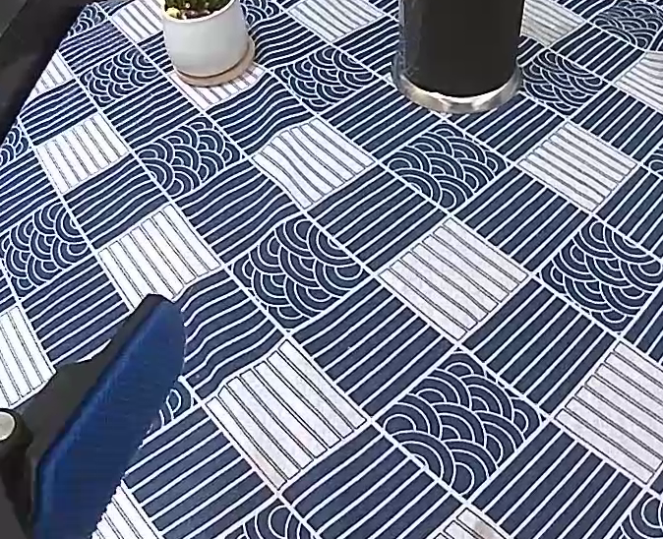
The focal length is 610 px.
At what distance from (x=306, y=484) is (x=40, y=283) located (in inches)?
9.80

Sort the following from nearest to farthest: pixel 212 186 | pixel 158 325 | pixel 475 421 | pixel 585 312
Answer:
1. pixel 158 325
2. pixel 475 421
3. pixel 585 312
4. pixel 212 186

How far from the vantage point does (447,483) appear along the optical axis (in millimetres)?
331

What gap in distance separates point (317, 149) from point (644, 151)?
0.275m

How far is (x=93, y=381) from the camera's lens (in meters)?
0.090

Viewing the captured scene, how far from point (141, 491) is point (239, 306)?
0.469 ft

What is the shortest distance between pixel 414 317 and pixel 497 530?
149mm

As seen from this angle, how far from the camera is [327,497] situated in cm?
33.3

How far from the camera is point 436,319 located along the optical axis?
1.283 ft

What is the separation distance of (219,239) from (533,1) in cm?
42.4

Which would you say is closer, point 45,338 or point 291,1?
point 45,338

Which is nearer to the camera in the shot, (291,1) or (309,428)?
(309,428)

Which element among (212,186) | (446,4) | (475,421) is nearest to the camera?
(475,421)

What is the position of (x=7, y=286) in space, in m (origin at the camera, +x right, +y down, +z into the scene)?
(-0.255, 0.026, 0.431)

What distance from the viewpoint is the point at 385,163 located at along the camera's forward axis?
47.1 centimetres

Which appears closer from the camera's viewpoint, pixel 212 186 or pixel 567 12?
pixel 212 186

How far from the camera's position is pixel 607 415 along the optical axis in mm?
339

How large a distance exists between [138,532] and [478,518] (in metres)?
0.195

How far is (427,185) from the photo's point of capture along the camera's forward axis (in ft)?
1.487

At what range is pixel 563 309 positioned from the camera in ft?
1.259

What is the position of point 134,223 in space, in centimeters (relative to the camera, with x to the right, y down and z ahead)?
(-15.4, -3.0, 45.6)

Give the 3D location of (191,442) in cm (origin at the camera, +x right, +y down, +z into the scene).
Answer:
(-8.8, 10.9, 35.9)

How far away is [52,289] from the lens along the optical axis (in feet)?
1.401
